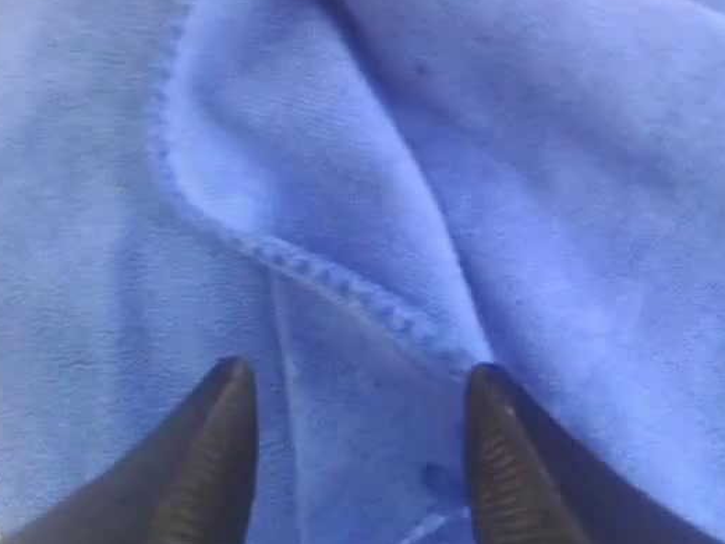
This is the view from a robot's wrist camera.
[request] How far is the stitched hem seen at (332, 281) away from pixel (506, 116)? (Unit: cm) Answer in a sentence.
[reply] As the crow flies, the stitched hem seen at (332, 281) to pixel (506, 116) is 5.3 centimetres.
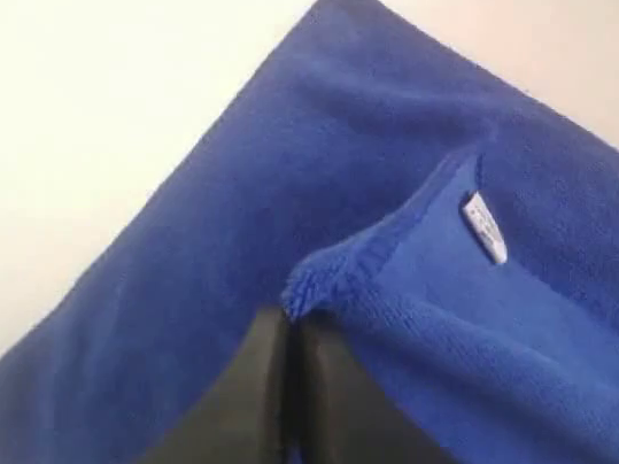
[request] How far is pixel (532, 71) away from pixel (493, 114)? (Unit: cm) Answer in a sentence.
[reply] As the crow flies, pixel (532, 71) to pixel (493, 114) is 3.0 centimetres.
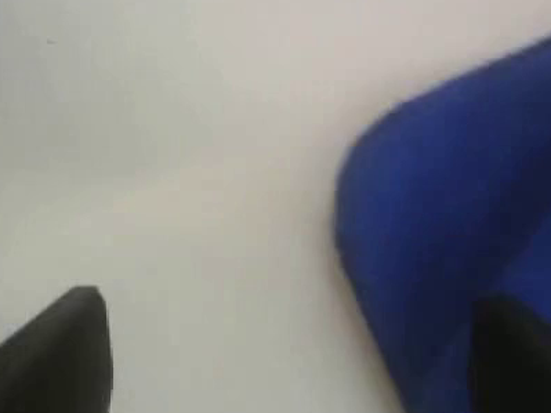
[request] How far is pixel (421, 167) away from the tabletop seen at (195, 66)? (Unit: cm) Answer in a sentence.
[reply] As the crow flies, pixel (421, 167) to the tabletop seen at (195, 66) is 9.1 centimetres.
